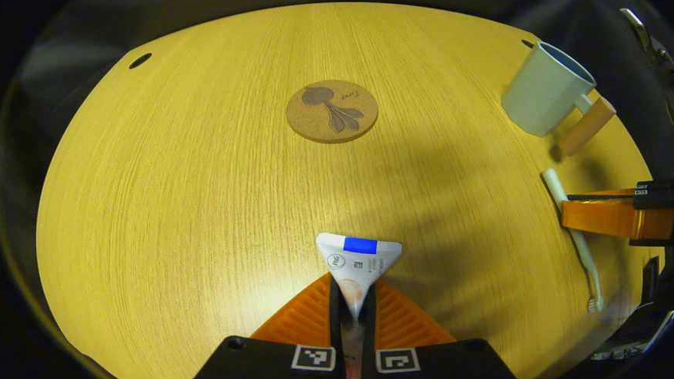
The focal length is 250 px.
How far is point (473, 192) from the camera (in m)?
0.181
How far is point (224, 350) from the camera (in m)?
0.059
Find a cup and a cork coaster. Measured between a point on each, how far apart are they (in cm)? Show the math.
Cup: pixel (553, 82), depth ≈ 15.0 cm
Cork coaster: pixel (332, 109), depth ≈ 20.9 cm
Offset across the image ≈ 20.2 cm
Depth offset = 20.9 - 15.0 = 5.9 cm
Total distance = sqrt(offset across the image^2 + depth offset^2) = sqrt(20.2^2 + 5.9^2) = 21.0 cm
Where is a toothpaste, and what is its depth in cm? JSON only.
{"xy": [359, 258], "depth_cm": 13.0}
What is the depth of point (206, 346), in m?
0.112
